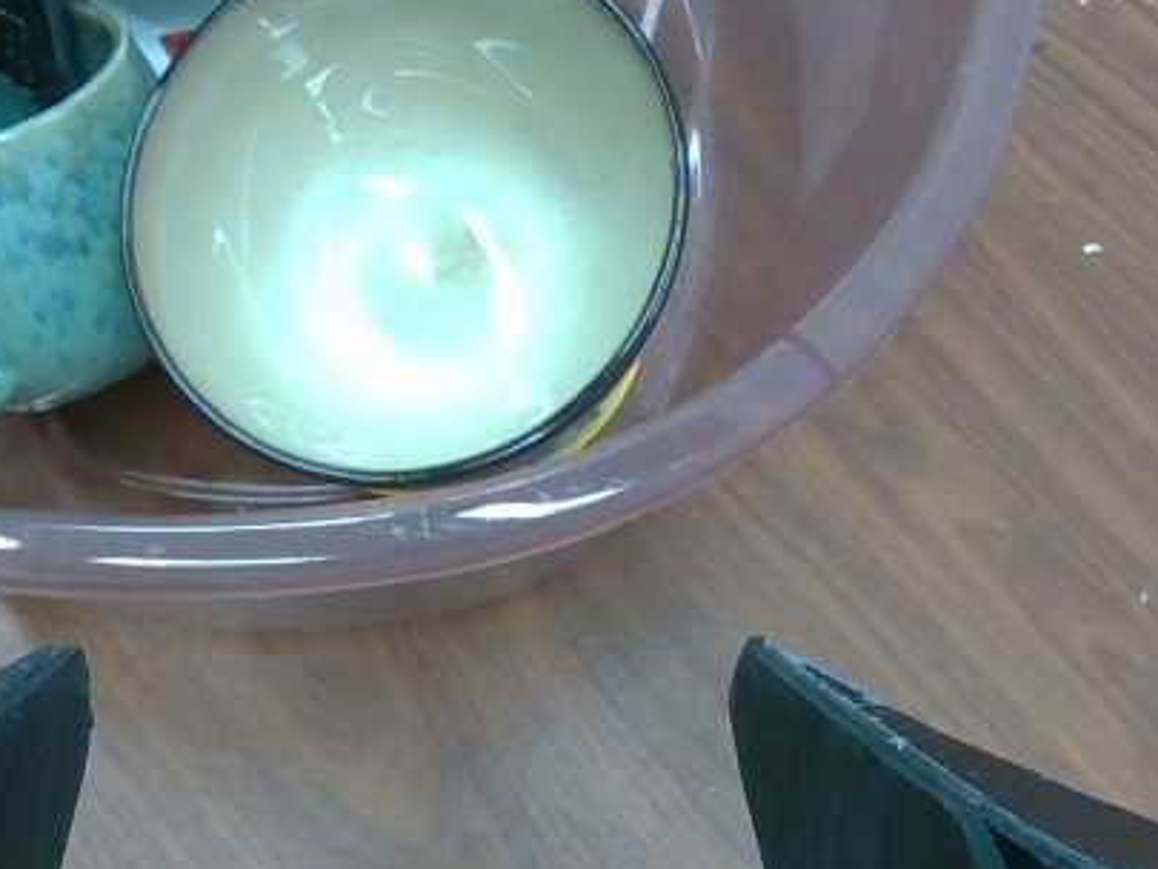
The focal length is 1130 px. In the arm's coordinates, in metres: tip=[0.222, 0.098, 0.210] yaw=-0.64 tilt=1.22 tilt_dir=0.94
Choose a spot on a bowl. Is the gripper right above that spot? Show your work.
Bowl: pixel (410, 167)
Where the gripper would land: (424, 821)
Gap right in the image: about -0.002 m
Gap up in the image: about 0.159 m
Image right, in the arm's axes = (cos(yaw), sin(yaw)) = (cos(-0.64), sin(-0.64)) = (0.802, -0.597)
Image up, in the arm's axes = (-sin(yaw), cos(yaw)) = (0.597, 0.802)
Move = gap right * image right + gap up * image up = -0.002 * (0.802, -0.597) + 0.159 * (0.597, 0.802) = (0.093, 0.129) m
Goal = tip + move = (0.222, 0.098) + (0.093, 0.129) = (0.315, 0.227) m
Length of the move = sqrt(0.093^2 + 0.129^2) = 0.159 m
Lined up (within 0.02 m)? 0.159 >= 0.02, so no
